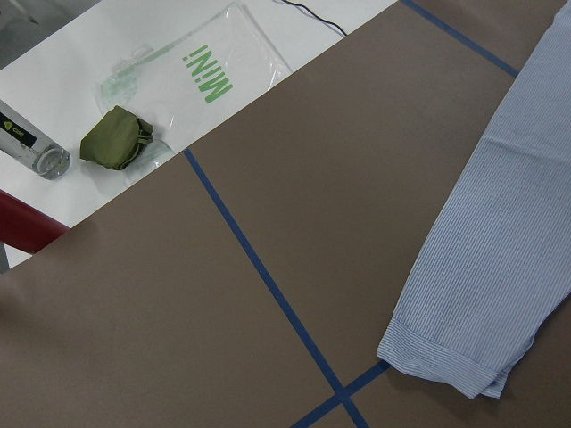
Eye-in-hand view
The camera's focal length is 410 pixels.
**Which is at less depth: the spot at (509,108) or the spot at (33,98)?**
spot at (509,108)

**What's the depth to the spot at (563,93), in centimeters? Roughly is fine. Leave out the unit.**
49

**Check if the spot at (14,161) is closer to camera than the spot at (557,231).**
No

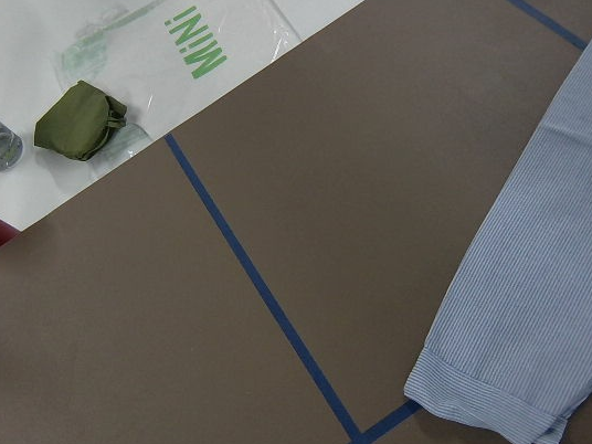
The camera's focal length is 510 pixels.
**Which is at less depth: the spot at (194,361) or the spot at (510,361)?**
spot at (510,361)

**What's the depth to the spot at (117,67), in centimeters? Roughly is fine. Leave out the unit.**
83

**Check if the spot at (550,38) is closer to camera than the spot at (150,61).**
Yes

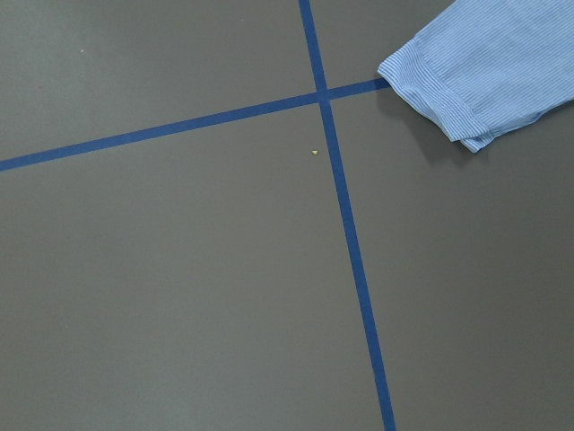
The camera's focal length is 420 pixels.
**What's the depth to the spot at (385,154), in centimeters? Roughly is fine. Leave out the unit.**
38

